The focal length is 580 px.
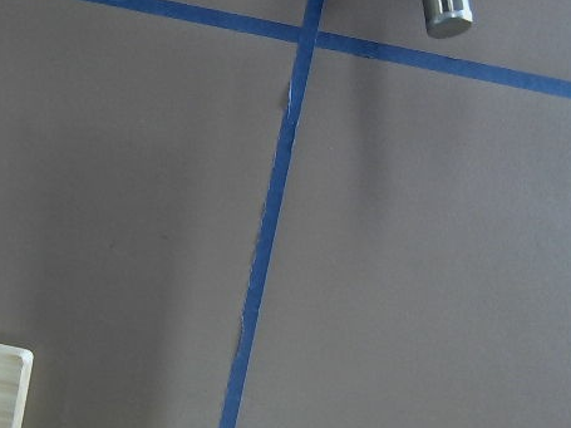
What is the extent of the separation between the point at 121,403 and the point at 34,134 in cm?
17.8

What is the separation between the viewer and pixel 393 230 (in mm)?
369

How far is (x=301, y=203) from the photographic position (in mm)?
366

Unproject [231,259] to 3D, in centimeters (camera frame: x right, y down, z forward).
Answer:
(-3.4, 2.8, 36.3)

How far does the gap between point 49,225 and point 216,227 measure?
0.345ft

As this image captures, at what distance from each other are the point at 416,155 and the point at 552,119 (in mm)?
88

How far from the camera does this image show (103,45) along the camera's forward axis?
359mm

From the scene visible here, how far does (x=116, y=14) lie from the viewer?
36.0cm

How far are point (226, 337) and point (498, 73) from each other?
0.237m

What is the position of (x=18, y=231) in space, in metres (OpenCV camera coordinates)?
(-0.168, 0.011, 0.355)

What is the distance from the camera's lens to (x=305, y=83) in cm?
36.6

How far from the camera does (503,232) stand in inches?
14.71

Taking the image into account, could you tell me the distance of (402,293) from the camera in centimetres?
37.0

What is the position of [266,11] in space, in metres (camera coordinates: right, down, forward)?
(-0.012, -0.126, 0.365)

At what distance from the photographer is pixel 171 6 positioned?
0.361 metres

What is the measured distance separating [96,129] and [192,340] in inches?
5.74

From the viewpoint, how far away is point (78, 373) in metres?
0.357

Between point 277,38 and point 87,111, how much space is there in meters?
0.128
